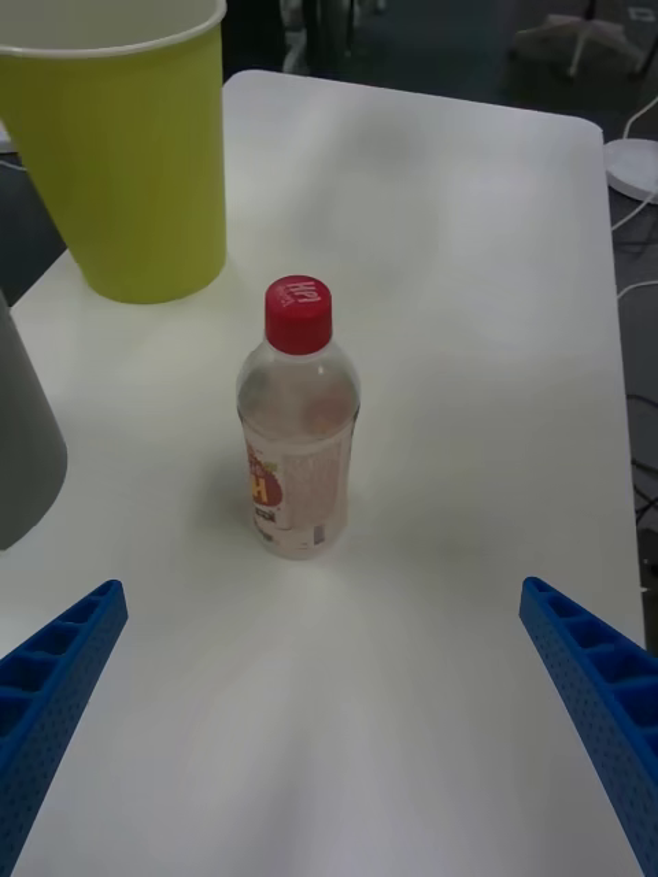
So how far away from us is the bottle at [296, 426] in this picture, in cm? about 27.3 centimeters
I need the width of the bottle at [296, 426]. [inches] about 2.5 inches
